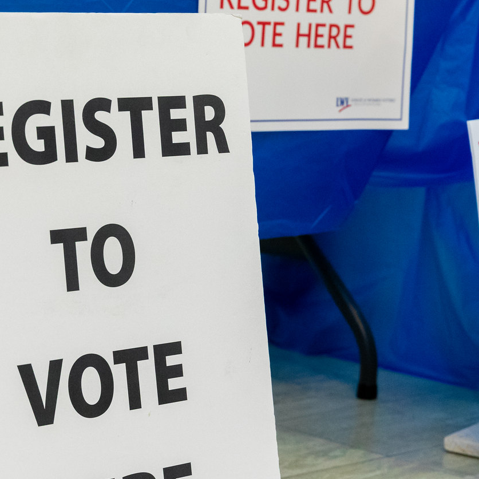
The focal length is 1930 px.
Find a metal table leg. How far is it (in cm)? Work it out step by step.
Position in the image: (339, 301)
Edges: (294, 237), (378, 391)
Span in pixels = √((378 − 294)² + (391 − 237)²) = 175 px
Real span ≈ 33.3 cm
Depth = focal length × real span ÷ span in pixels = 1930 × 33.3 ÷ 175 = 367.3 cm
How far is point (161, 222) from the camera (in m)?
2.521
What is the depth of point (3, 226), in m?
2.411
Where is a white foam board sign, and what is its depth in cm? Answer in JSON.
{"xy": [83, 331], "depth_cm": 246.8}
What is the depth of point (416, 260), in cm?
371.7
